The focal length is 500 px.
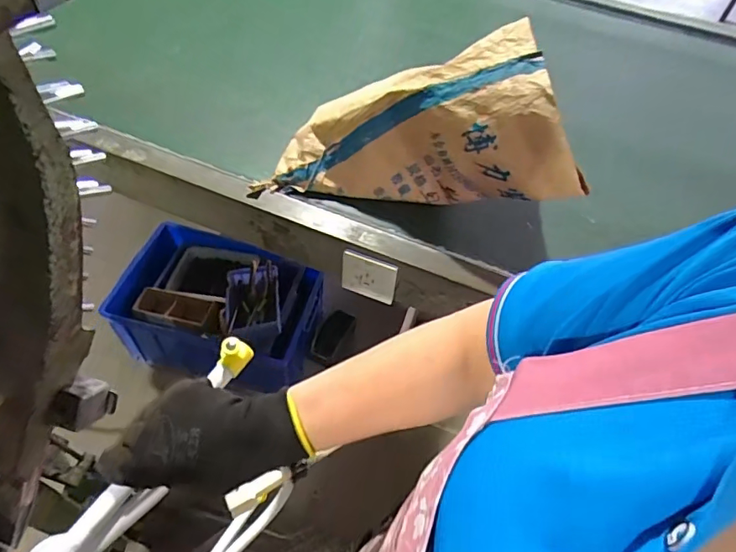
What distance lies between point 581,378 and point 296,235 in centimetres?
63.4

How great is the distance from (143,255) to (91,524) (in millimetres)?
1229

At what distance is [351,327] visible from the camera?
5.818 ft

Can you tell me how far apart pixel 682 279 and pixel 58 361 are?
0.296 meters

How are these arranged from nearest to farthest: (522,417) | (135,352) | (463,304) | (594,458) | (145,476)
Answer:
(594,458) → (522,417) → (145,476) → (463,304) → (135,352)

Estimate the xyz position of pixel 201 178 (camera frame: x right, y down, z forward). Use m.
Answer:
(-0.275, -0.162, 0.830)

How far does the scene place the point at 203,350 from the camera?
1317 millimetres

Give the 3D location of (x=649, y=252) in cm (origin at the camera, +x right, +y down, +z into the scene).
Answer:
(15.6, -1.3, 27.9)

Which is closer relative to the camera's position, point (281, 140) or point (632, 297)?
point (632, 297)

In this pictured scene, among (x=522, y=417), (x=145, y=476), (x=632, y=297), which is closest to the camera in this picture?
(x=522, y=417)

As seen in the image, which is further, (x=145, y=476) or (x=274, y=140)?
(x=274, y=140)

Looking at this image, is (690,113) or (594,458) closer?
(594,458)

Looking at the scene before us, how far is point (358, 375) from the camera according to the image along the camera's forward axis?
397mm

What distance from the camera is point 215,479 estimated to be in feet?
1.253

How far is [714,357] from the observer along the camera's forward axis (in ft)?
0.655

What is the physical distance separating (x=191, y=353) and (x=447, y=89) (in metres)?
0.974

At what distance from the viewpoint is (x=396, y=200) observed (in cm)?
84.7

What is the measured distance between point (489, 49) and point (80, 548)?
76.4 cm

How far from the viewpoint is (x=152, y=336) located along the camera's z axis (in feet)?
4.693

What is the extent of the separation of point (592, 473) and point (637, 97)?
1037mm

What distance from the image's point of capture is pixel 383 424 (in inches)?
15.73

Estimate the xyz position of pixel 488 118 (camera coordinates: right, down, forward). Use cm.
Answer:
(16.3, -21.4, 68.4)

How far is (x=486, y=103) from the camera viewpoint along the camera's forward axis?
2.238ft
